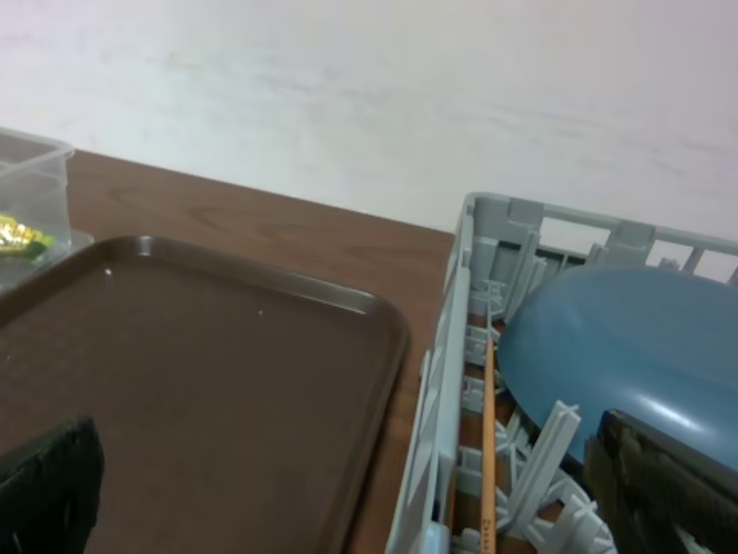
find the forward offset of the large blue bowl at (654, 343) from the fingertips along the gripper's axis
Estimated 0.15 m.
Teleop check — nudging the hand 0.069 m forward, would it still be short of the chopstick at (489, 516)?
yes
So is the chopstick at (489, 516) left of the fingers, or right of them?
Looks like right.
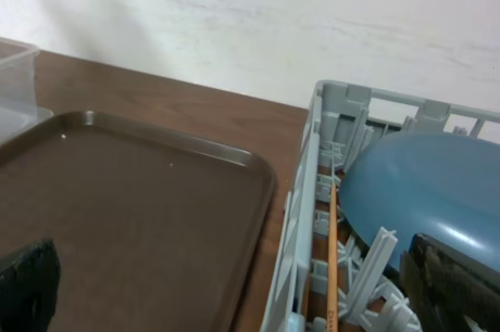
find the forward offset of the chopstick at (333, 315) from the fingertips along the gripper's axis
Estimated 0.10 m.
Teleop check — nudging the hand 0.089 m forward, would it still be short of the large blue bowl at (447, 187)?
yes
So is the large blue bowl at (447, 187) left of the fingers, or right of them?
Looks like right.
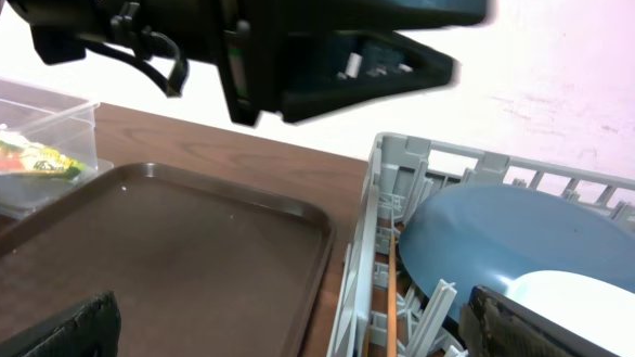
find the forward offset of the large blue bowl at (489, 233) from the fingertips along the gripper's axis
Estimated 0.16 m.
So is the large blue bowl at (489, 233) left of the fingers, or right of them?
Looks like right.
